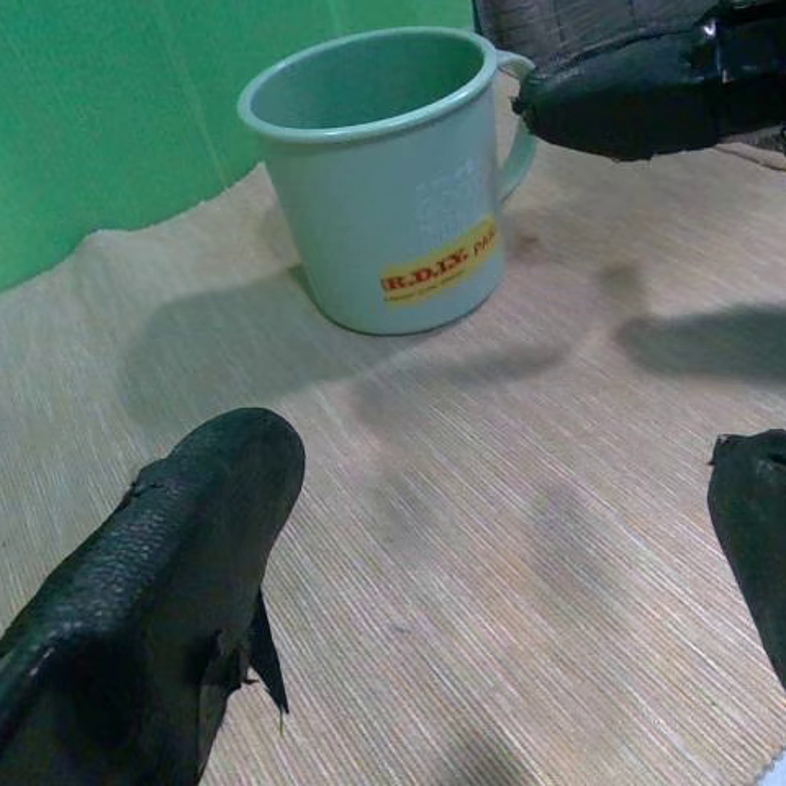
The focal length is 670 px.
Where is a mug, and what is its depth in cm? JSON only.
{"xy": [385, 172], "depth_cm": 19.5}
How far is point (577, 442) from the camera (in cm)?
19.9
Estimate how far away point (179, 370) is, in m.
0.247
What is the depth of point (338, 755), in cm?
15.2
